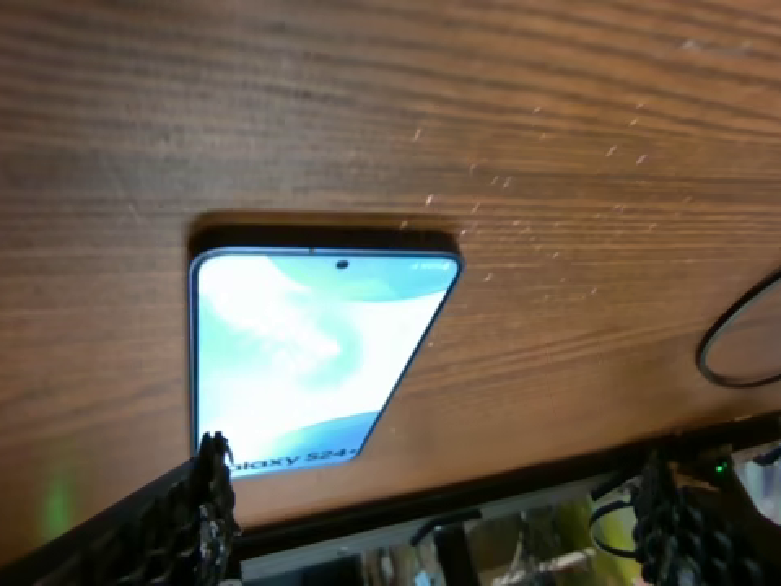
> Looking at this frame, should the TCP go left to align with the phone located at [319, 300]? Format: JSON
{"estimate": true}
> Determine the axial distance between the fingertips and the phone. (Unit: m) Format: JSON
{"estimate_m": 0.068}
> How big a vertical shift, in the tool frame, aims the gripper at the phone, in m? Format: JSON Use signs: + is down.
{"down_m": -0.002}
